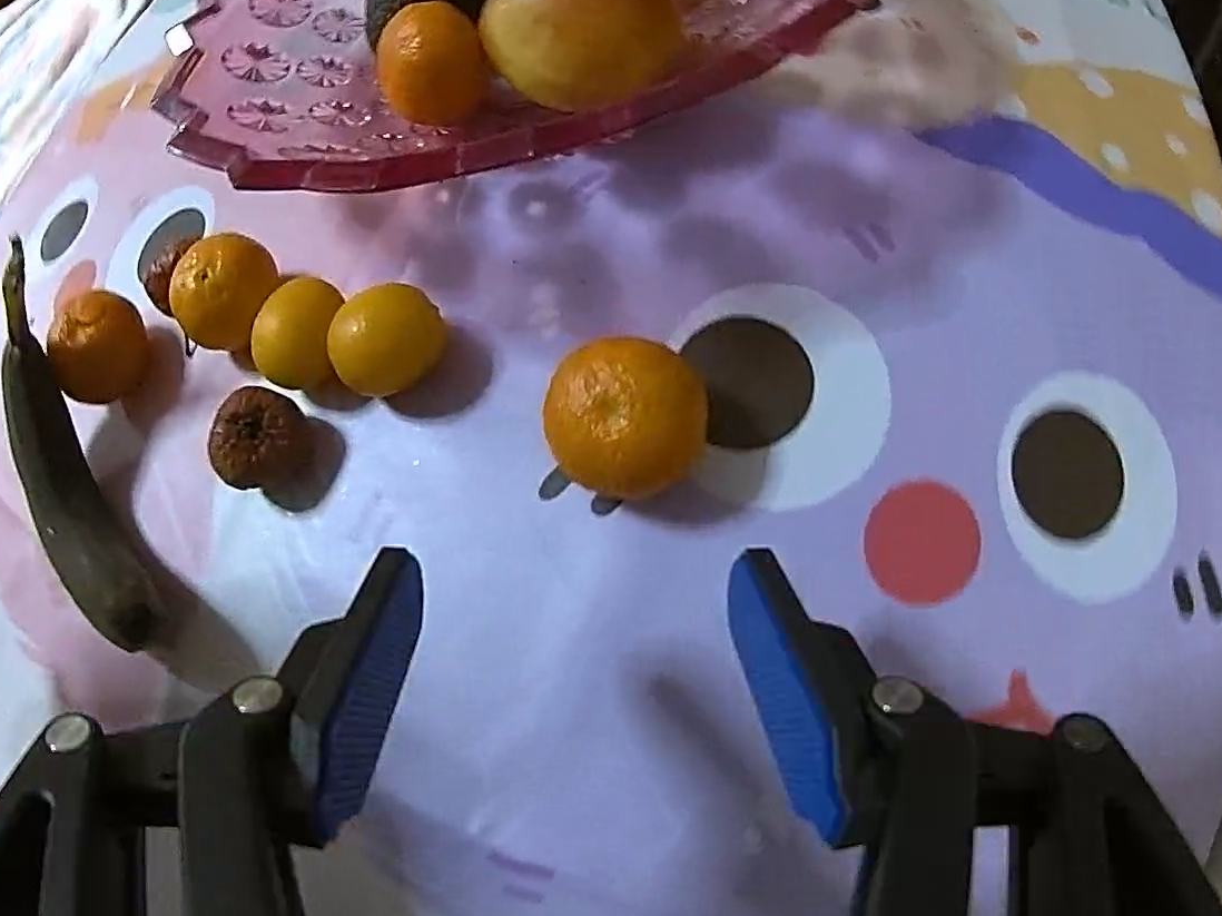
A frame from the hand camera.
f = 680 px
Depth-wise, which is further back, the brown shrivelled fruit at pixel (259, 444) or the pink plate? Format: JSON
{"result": "pink plate"}
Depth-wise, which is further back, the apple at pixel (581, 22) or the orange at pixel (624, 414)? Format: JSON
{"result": "apple"}
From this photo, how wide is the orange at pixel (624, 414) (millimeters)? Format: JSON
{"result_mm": 40}
